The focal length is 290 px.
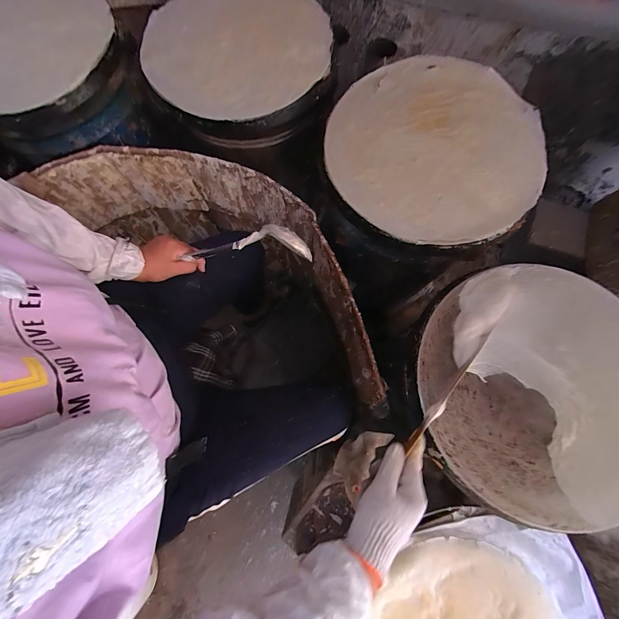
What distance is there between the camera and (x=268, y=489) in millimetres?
1001

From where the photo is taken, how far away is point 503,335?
0.448 m

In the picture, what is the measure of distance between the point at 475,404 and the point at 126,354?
468 millimetres

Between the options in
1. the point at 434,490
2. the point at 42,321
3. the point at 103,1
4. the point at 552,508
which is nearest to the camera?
the point at 42,321

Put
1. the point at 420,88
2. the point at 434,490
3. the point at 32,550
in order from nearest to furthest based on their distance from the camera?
the point at 32,550
the point at 420,88
the point at 434,490

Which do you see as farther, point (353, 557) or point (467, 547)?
point (467, 547)

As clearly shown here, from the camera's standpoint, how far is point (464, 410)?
43.3 cm

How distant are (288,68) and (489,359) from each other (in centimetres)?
69.5

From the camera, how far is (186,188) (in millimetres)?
733

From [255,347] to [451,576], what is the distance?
2.785 ft

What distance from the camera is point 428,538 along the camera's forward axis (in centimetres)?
51.9

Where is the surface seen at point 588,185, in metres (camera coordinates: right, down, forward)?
(1.187, -0.529, 1.226)

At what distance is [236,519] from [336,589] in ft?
2.854

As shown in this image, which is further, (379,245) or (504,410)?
(379,245)

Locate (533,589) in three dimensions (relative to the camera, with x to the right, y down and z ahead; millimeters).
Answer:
(398, 497, 511)

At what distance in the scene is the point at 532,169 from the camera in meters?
0.517

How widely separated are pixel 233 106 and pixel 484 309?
58.5cm

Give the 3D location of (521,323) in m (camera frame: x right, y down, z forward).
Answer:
(0.328, 0.021, 0.445)

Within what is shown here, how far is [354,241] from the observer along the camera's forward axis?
61.6 centimetres

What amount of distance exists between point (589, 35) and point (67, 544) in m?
1.565

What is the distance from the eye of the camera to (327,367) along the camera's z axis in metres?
1.074

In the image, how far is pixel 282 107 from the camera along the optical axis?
55.8cm

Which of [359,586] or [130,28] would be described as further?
[130,28]
